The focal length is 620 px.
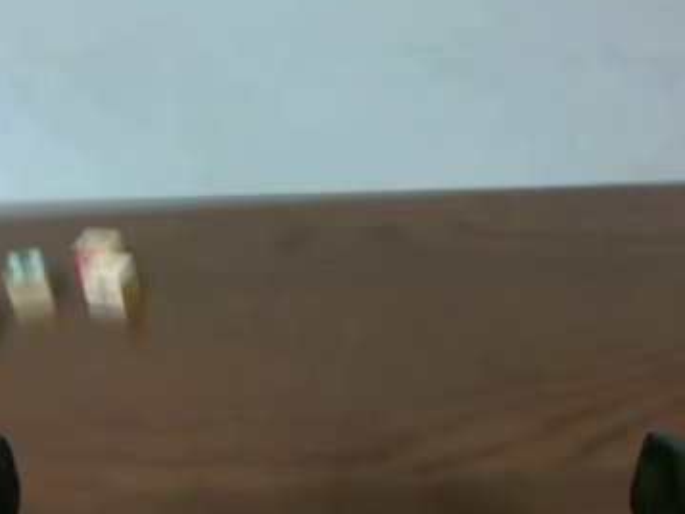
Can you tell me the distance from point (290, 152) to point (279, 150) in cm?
1.1

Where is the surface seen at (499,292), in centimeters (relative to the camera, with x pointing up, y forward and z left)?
(-2.8, 48.9, -12.1)

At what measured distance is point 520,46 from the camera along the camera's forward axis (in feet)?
1.870

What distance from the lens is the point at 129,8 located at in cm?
51.3

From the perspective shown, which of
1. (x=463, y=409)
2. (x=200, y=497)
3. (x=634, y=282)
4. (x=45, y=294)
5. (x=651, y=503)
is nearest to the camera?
(x=651, y=503)

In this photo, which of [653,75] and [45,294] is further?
[653,75]

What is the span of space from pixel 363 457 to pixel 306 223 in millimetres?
272

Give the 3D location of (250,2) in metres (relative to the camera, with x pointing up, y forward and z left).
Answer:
(0.215, 0.523, 0.078)

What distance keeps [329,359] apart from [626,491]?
0.190 meters

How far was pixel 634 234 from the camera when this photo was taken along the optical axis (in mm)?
568

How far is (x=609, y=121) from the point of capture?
2.019 feet

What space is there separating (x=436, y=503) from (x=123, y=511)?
0.536 ft

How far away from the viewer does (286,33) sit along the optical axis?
540 mm

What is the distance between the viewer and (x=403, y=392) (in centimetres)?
39.5

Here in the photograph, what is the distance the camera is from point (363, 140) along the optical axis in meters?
0.598

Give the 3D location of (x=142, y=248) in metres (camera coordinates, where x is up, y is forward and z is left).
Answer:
(0.008, 0.537, 0.175)

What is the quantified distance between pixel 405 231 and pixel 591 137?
21.7cm

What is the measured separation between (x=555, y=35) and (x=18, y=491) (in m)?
0.581

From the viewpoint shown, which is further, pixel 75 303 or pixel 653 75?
pixel 653 75

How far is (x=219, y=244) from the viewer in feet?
1.778

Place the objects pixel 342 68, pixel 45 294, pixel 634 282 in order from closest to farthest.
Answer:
pixel 45 294, pixel 634 282, pixel 342 68

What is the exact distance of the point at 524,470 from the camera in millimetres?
346
